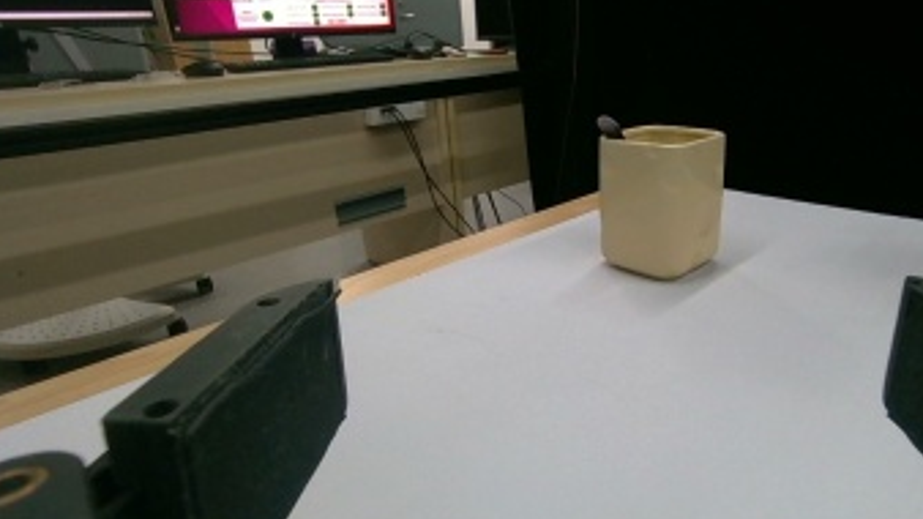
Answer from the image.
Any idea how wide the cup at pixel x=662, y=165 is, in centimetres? 9.9 centimetres or so.
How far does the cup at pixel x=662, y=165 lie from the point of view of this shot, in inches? 17.2 inches or so.
